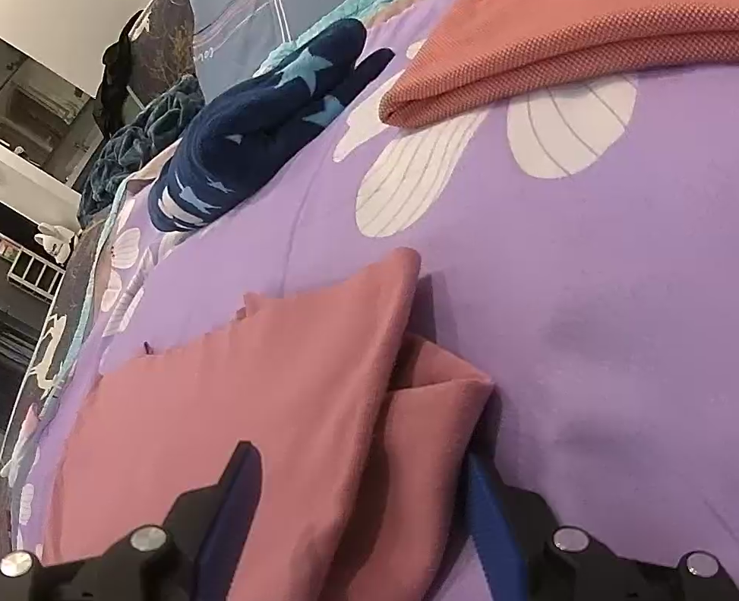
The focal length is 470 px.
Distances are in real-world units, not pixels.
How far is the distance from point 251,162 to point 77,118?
156.64 inches

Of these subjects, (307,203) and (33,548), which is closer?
(307,203)

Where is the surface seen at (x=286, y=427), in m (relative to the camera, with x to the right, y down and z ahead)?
(-0.027, 0.042, 0.148)

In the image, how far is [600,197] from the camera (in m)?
0.109

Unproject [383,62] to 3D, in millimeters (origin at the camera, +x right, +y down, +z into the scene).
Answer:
(14, -217, 387)

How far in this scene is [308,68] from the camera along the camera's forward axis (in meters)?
0.351

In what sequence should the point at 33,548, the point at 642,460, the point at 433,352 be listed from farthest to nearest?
1. the point at 33,548
2. the point at 433,352
3. the point at 642,460

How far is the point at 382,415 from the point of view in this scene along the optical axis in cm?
12.2

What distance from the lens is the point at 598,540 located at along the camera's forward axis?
68mm

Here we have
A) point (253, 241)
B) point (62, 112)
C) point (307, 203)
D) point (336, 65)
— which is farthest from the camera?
point (62, 112)

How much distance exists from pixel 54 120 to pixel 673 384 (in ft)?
14.253

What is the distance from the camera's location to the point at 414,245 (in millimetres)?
158

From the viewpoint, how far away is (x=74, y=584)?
5.8cm

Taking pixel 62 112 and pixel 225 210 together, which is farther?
pixel 62 112

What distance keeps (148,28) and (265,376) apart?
134.5cm

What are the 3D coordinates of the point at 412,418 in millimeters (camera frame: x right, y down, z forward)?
(11, 29, 114)

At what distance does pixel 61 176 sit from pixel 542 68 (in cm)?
388.1

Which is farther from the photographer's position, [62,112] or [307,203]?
[62,112]

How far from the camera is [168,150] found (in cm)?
81.3

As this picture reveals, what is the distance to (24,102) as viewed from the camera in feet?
9.376

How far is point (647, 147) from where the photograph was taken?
105mm

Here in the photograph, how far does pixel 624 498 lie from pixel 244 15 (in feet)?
3.334

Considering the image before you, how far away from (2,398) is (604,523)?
5352 mm
